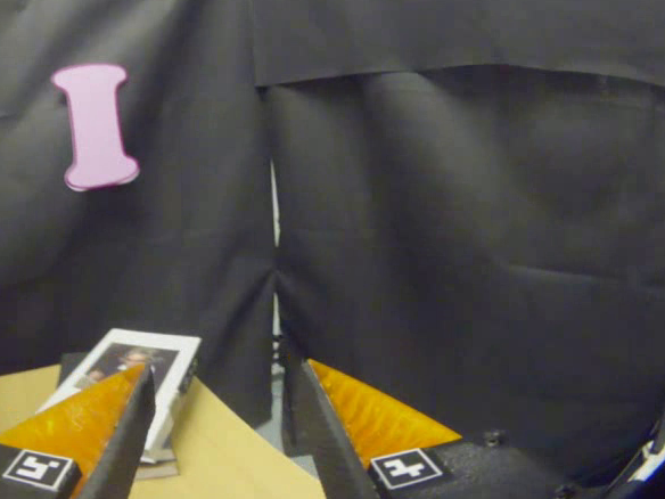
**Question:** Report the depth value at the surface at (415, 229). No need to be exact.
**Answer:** about 0.77 m

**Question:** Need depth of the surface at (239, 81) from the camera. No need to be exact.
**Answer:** about 0.76 m

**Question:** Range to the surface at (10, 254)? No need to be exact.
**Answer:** about 0.44 m

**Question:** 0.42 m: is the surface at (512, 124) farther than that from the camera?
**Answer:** yes

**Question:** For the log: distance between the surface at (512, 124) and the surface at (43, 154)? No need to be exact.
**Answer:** about 0.87 m

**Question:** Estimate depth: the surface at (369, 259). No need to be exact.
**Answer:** about 0.85 m

